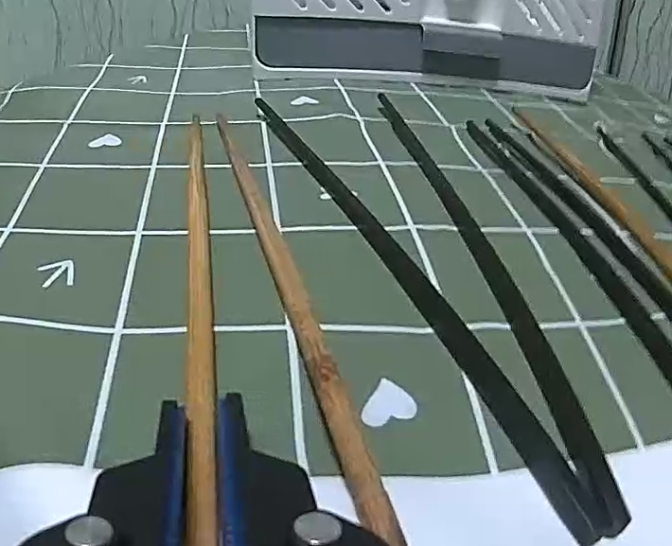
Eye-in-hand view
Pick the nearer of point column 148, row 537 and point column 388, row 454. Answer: point column 148, row 537
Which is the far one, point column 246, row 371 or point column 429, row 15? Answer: point column 429, row 15
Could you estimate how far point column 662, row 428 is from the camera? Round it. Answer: 15 centimetres
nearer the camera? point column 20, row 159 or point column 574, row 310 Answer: point column 574, row 310
